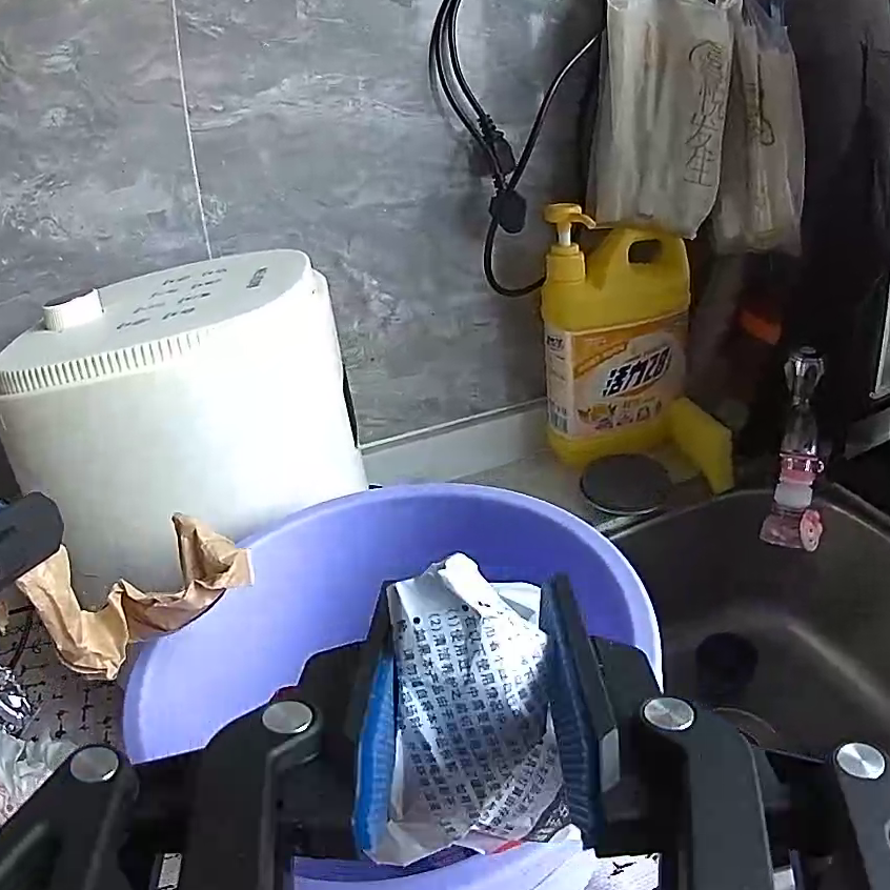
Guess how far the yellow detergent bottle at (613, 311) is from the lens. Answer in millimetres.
About 536 mm
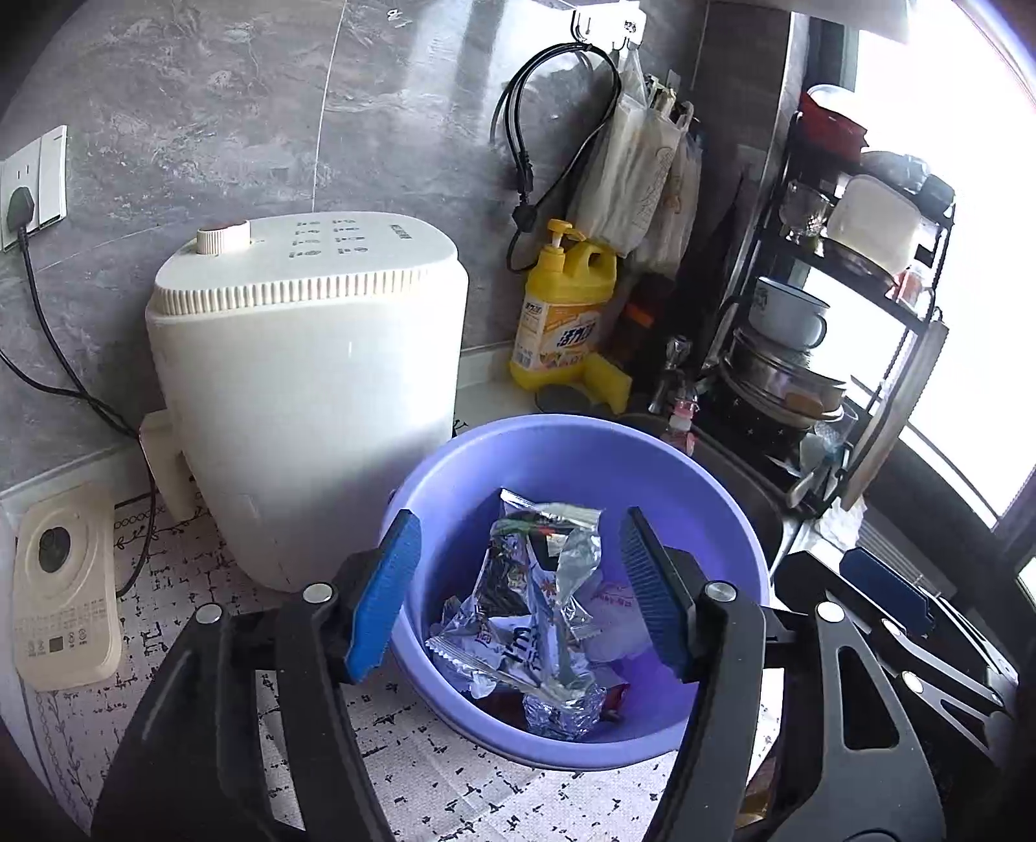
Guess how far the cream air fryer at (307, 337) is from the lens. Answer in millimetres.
About 158 mm
